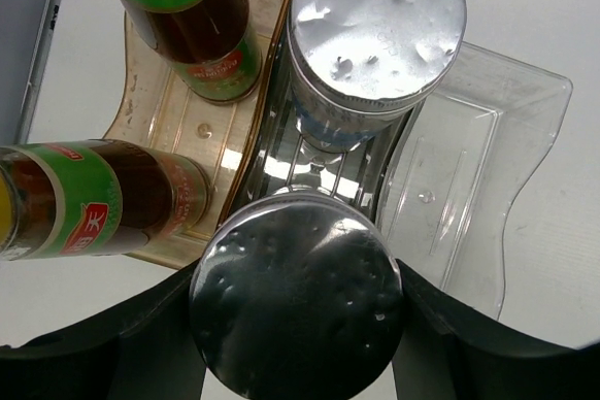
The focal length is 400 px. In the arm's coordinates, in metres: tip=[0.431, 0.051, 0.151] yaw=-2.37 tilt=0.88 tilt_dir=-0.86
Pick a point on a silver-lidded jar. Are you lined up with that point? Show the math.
Silver-lidded jar: at (375, 33)
Where the gripper would land if lowered straight down: (302, 265)
Offset right in the picture: about 0.021 m
Offset up in the picture: about 0.076 m
Picture right, in the arm's axes = (cos(yaw), sin(yaw)) = (cos(-2.37), sin(-2.37)) = (-0.717, -0.697)
Picture up, in the arm's axes = (-sin(yaw), cos(yaw)) = (0.697, -0.717)
Move = offset right * picture right + offset up * picture up = 0.021 * (-0.717, -0.697) + 0.076 * (0.697, -0.717) = (0.038, -0.069) m
Goal = tip + move = (0.431, 0.051) + (0.038, -0.069) = (0.469, -0.018) m
Length of the move = sqrt(0.038^2 + (-0.069)^2) = 0.079 m
Lined up (within 0.02 m)? 0.079 >= 0.02, so no
